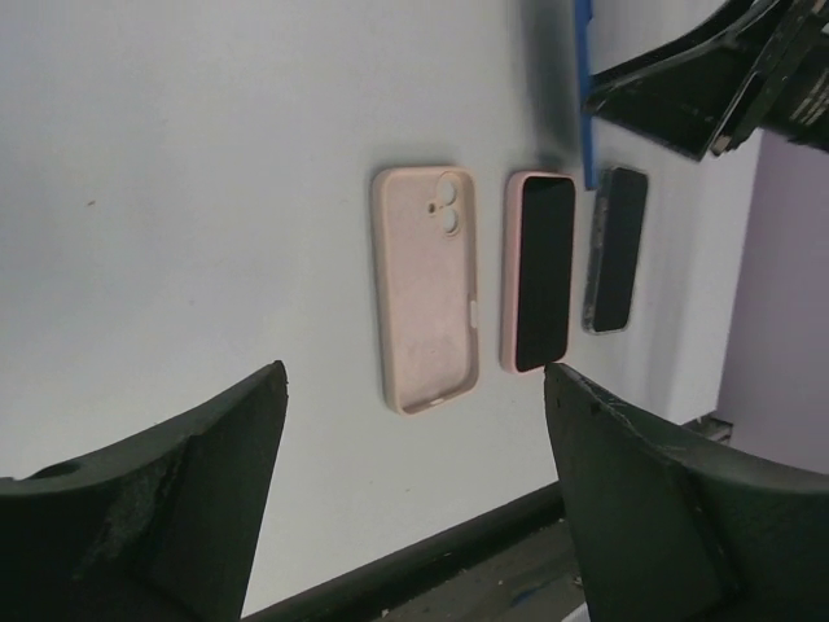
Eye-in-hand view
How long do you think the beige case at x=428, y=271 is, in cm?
15.4 cm
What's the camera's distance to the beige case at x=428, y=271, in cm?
31.8 cm
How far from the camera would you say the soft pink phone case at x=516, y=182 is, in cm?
35.2 cm
